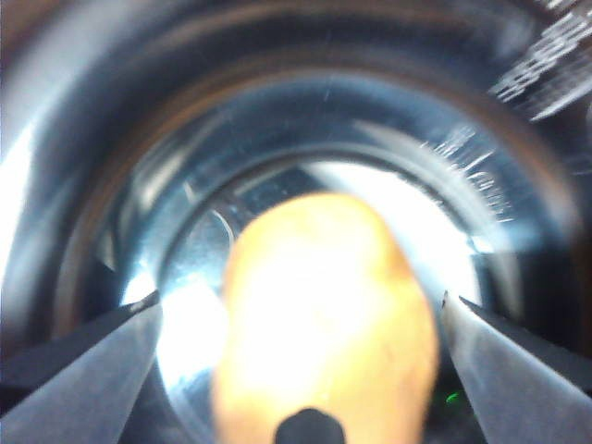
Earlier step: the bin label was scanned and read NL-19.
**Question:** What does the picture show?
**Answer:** A blurry close-up of a bright, overexposed orange-yellow object in front of a shiny, round metallic surface, with gripper fingers at the lower edges.

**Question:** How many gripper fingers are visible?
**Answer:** Two gripper fingers are visible, one at each lower side.

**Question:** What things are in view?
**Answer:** Bright orange-yellow object, shiny round metallic surface, gripper fingers

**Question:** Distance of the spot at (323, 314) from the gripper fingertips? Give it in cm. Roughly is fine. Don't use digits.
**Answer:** Three centimetres

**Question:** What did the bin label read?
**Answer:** The bin label read NL-19.

